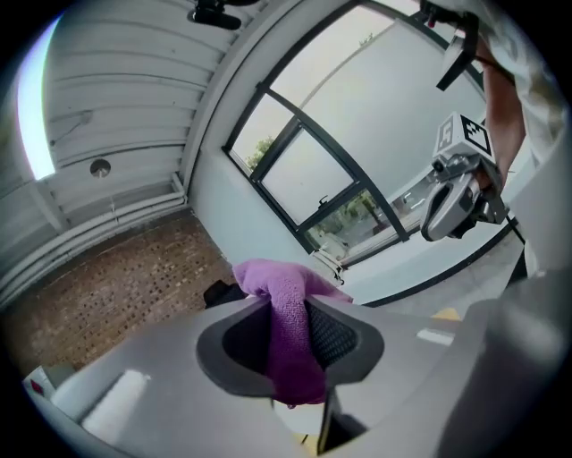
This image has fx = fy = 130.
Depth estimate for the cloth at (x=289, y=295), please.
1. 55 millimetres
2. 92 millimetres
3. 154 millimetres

2. 92 millimetres

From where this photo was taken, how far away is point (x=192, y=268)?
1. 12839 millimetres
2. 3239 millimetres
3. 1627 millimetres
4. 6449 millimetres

3. 1627 millimetres

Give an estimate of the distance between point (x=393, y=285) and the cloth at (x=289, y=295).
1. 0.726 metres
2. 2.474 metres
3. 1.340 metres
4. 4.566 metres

3. 1.340 metres

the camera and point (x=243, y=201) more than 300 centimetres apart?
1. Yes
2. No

2. No

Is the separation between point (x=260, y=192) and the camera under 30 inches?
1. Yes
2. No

2. No

